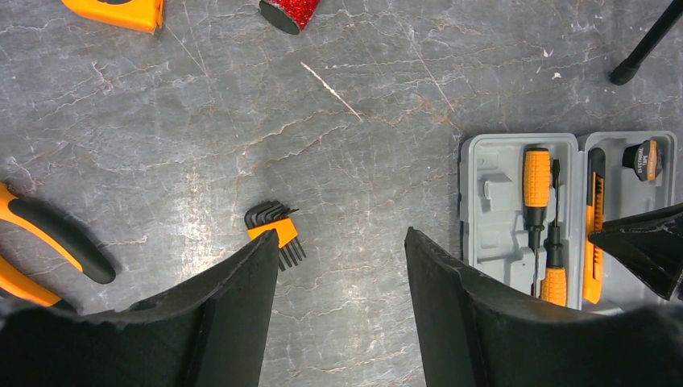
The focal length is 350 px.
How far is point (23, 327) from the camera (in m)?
0.034
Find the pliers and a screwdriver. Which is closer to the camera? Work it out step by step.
Pliers: pixel (29, 215), depth ≈ 23.2 cm
Screwdriver: pixel (536, 155), depth ≈ 32.3 cm
Depths: 23.2 < 32.3
Closer: pliers
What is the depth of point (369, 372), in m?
0.326
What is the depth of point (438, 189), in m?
0.326
